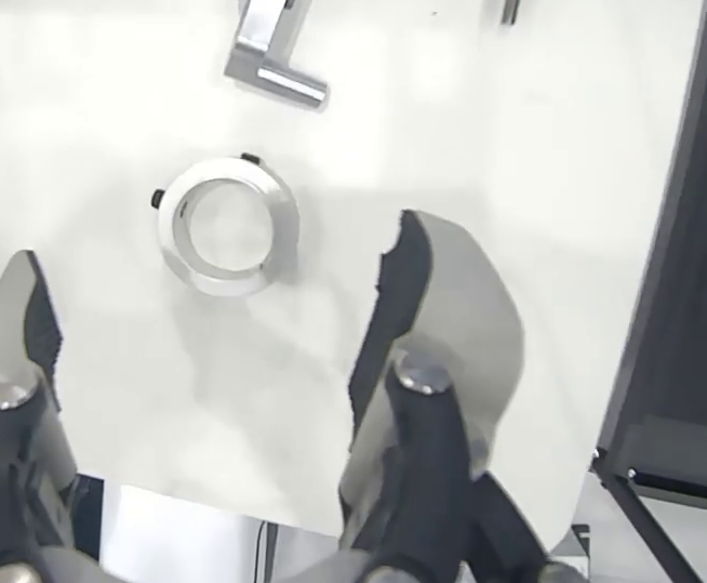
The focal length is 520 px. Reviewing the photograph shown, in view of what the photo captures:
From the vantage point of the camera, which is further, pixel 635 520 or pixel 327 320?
pixel 635 520

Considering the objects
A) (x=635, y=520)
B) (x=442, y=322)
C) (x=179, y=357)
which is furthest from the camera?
(x=635, y=520)

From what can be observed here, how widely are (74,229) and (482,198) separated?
151 millimetres

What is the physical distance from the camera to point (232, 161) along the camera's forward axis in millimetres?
170

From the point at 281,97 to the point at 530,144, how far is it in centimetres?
8.2

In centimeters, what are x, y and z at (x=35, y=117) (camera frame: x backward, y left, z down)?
(-17.1, 12.2, -6.7)

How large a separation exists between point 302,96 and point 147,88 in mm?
58

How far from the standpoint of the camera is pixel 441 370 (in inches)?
3.46

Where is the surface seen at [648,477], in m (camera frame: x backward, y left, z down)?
(-0.806, -0.396, 0.251)

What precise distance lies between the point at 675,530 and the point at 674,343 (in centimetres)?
29.8

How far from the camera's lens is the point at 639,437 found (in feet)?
2.618

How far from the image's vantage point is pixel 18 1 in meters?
0.160

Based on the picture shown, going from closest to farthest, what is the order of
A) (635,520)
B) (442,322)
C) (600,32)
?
1. (442,322)
2. (600,32)
3. (635,520)

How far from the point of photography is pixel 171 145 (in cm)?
17.5

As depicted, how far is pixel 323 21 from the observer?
0.164 meters

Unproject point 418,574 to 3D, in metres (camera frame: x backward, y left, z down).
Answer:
(-0.068, -0.008, 0.034)

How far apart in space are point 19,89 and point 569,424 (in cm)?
23.7

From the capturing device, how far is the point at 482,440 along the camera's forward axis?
0.087m

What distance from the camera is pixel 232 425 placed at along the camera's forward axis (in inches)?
8.02

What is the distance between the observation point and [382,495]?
0.076 meters

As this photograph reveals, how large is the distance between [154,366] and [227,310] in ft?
0.130

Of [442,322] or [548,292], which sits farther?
[548,292]

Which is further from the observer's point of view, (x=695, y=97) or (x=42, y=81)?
(x=695, y=97)
